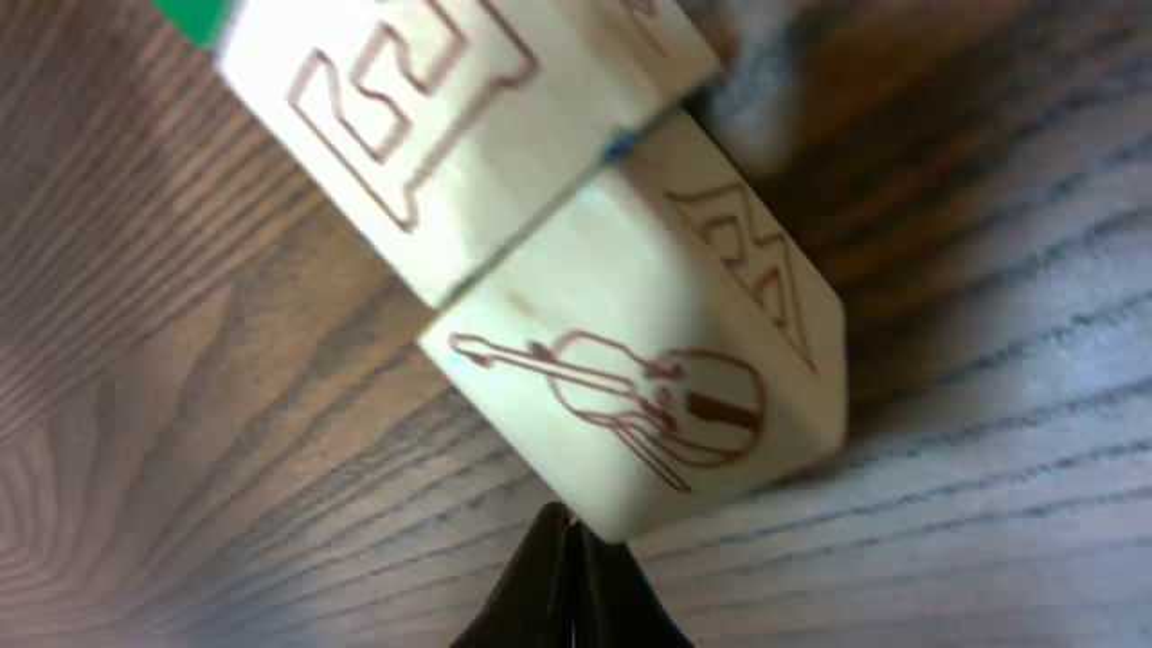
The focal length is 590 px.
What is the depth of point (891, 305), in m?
0.071
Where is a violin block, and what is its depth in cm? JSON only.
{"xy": [638, 348], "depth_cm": 5.2}
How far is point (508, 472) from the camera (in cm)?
11.0
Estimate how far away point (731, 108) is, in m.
0.067
